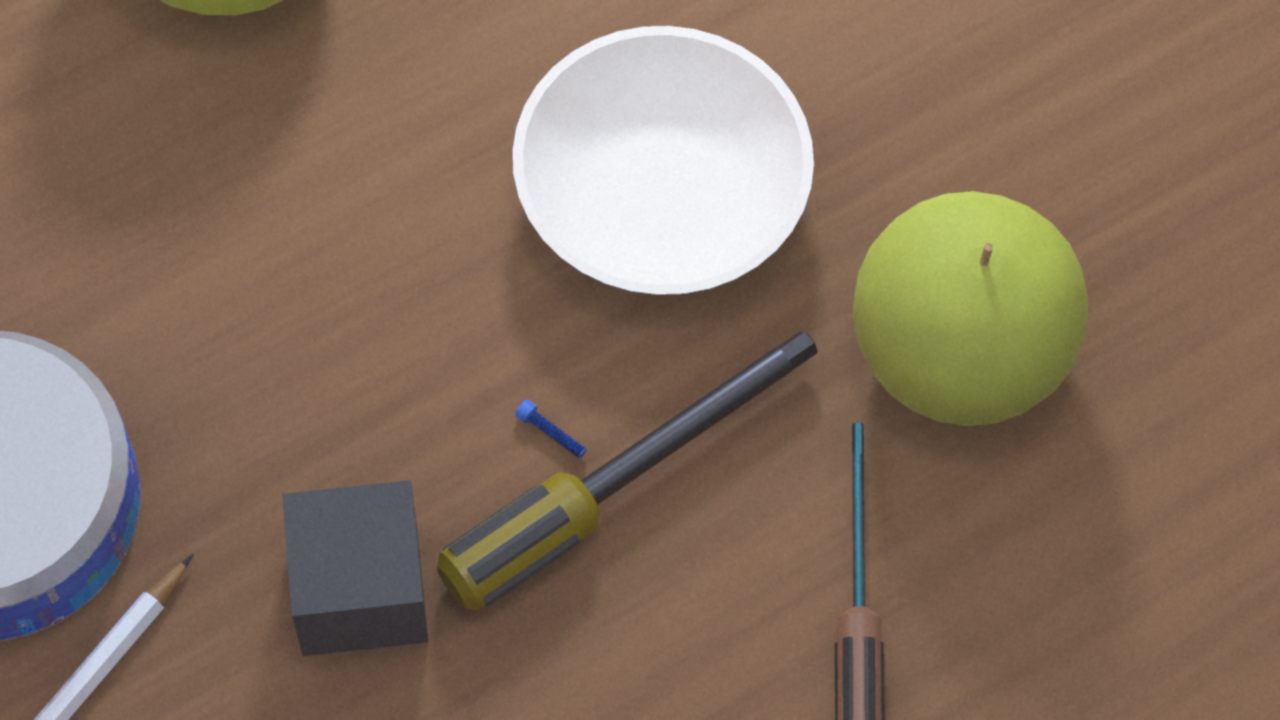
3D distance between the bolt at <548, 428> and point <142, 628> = 5.1 inches
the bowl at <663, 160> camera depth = 36.1 inches
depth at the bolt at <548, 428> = 34.6 inches
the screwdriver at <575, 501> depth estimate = 33.6 inches
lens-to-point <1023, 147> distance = 36.4 inches
